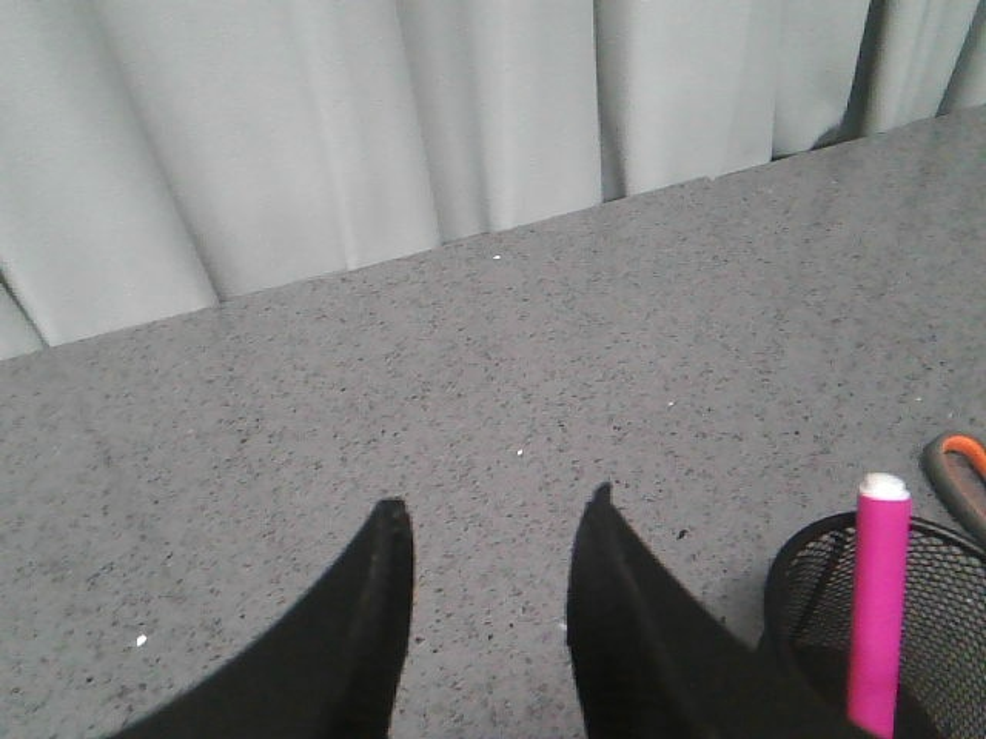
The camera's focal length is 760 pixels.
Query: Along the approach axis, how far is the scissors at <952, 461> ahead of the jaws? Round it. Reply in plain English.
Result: Moving straight along its axis, the tool tip reaches the level of the scissors at <952, 461> after 25 cm.
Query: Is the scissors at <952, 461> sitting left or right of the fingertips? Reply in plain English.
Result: The side of the gripper that the scissors at <952, 461> is on is the right.
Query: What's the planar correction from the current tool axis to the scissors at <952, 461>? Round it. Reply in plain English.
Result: The alignment correction needed for the scissors at <952, 461> in the end effector's frame is 24 cm to the right and 12 cm down.
